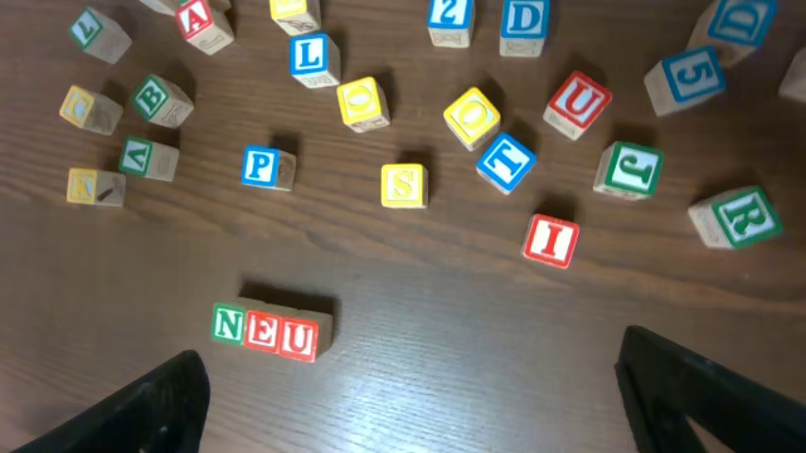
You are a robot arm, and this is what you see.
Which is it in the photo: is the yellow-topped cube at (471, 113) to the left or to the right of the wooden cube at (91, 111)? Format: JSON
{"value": "right"}

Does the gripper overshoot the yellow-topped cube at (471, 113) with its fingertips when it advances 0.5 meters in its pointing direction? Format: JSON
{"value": true}

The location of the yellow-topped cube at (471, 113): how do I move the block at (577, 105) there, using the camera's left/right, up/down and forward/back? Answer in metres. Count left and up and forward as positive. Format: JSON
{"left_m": 0.067, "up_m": -0.002, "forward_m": 0.015}

